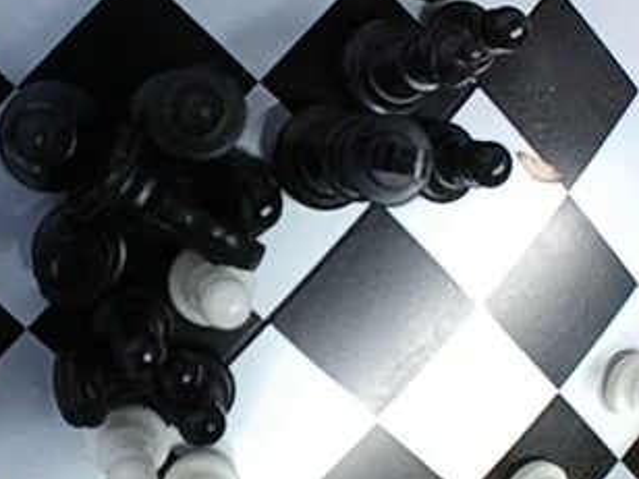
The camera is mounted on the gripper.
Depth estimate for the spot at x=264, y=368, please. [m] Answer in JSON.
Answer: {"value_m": 0.136}
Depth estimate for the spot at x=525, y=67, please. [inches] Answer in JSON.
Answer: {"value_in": 5.7}
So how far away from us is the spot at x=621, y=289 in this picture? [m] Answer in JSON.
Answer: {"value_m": 0.158}
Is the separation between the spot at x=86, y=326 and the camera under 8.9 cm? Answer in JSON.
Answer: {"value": false}
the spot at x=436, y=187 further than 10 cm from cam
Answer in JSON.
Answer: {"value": true}
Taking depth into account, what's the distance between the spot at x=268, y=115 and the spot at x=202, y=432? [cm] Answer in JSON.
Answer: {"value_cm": 5.8}
